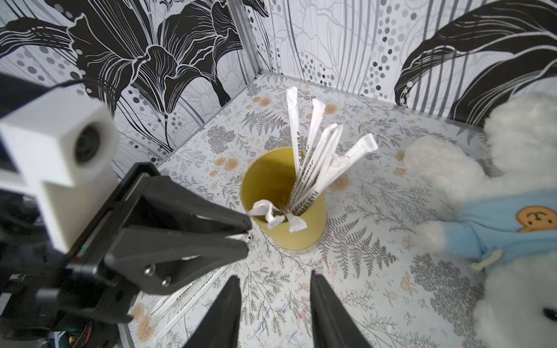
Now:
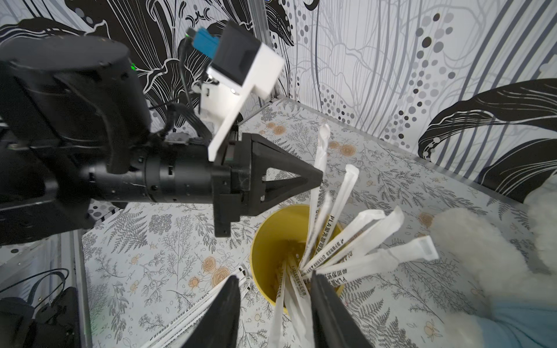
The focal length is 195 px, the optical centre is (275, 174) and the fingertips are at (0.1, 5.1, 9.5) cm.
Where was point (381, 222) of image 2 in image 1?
[336, 133]
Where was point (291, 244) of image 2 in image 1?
[281, 191]
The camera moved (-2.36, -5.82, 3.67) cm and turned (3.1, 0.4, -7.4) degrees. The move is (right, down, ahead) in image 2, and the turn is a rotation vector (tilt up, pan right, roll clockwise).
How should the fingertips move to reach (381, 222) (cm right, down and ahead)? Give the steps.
Same point in image 1: (336, 133)
Lens distortion: small, but non-square pixels can throw off triangulation
Depth by eye ≈ 16.2 cm
Right of the camera ≈ 8.7 cm
Down from the camera ≈ 3.8 cm
From the fingertips = (right, down, depth) - fingertips = (8.7, 3.8, 16.2) - (0.1, 5.1, 9.5) = (8.6, -1.3, 6.7) cm
Would the fingertips close on that exact spot? no
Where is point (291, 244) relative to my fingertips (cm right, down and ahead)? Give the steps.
Same point in image 1: (281, 191)
Lens distortion: small, but non-square pixels can throw off triangulation
Depth by eye ≈ 32.4 cm
Right of the camera ≈ 2.6 cm
Down from the camera ≈ 10.9 cm
From the fingertips = (right, down, depth) - fingertips = (2.6, 10.9, 32.4) - (0.1, 5.1, 9.5) = (2.5, 5.8, 22.9) cm
Would the fingertips close on that exact spot? no
